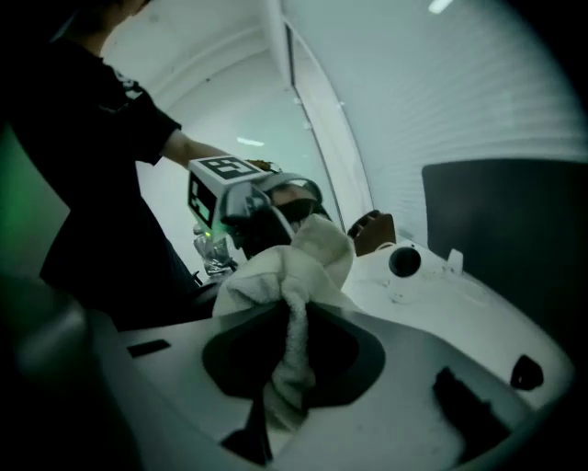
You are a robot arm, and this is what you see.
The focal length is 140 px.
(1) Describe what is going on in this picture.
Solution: A wide, dark-edged view shows a pale cloth hanging over or held by the gripper in the foreground, above a light-coloured surface. Behind it are a device with black-and-white square markers and someone in dark clothes standing on the left with an arm reaching towards the middle. The room has pale walls, and a large dark panel stands on the right.
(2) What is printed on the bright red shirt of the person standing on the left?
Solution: The shirt isn't bright red; it is black or very dark, with a small pale marking on the sleeve.
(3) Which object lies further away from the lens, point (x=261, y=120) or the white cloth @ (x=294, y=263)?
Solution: Point (x=261, y=120).
